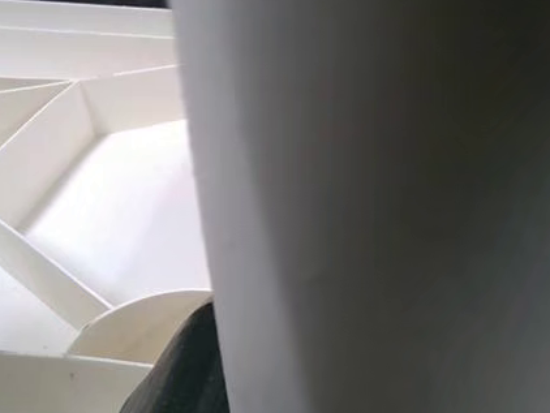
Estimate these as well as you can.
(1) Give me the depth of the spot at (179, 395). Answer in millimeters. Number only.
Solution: 61
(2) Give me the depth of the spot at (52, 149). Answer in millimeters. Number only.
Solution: 274
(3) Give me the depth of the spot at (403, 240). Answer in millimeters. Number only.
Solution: 49
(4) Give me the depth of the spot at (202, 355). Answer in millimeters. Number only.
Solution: 66
